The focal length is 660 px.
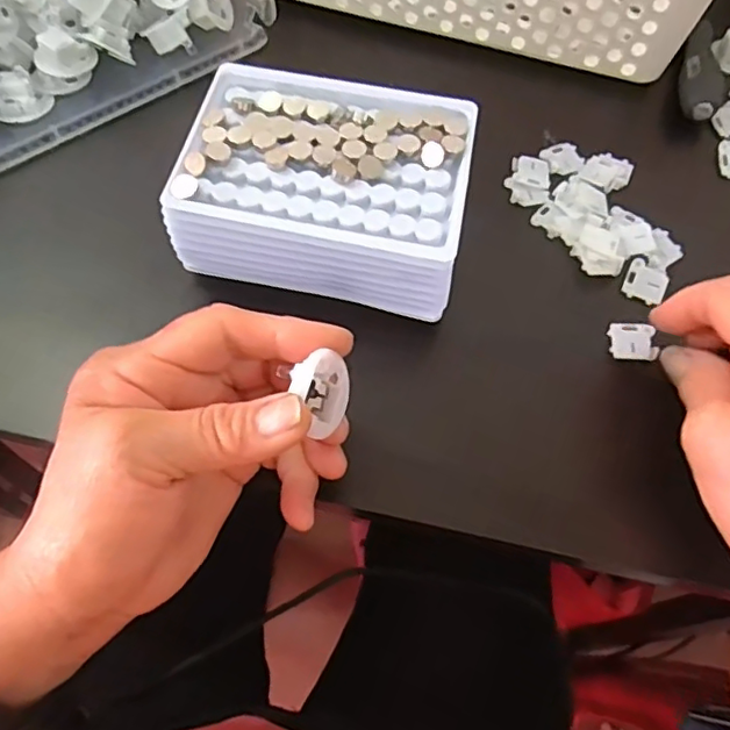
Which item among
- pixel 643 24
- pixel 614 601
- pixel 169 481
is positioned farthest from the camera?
pixel 614 601

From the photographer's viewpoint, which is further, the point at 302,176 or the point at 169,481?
the point at 302,176

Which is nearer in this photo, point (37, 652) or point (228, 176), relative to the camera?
point (37, 652)

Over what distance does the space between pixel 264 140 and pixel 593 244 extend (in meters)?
0.174

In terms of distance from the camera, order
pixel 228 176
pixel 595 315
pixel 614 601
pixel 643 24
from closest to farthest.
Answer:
pixel 228 176 < pixel 595 315 < pixel 643 24 < pixel 614 601

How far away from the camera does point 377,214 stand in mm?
296

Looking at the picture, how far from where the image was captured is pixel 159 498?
0.729ft

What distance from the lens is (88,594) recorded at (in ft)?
0.734

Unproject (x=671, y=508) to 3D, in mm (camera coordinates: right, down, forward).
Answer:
(138, 65, 297)

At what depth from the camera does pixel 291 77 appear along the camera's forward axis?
0.331m

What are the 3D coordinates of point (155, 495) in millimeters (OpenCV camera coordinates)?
(-70, 44, 221)

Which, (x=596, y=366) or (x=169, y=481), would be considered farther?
(x=596, y=366)

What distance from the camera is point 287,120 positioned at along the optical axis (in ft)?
1.028

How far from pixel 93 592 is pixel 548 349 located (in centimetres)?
23.4

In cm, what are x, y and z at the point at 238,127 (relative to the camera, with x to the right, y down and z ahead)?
(-6.0, -11.2, 31.2)

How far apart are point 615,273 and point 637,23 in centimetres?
15.1

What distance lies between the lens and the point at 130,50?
0.386 meters

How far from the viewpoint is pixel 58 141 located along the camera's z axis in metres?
0.375

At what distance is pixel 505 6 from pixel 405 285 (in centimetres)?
20.2

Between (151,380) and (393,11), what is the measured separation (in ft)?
0.986

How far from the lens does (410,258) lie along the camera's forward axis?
290 millimetres

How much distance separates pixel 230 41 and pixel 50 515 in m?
0.311

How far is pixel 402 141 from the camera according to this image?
31.0cm
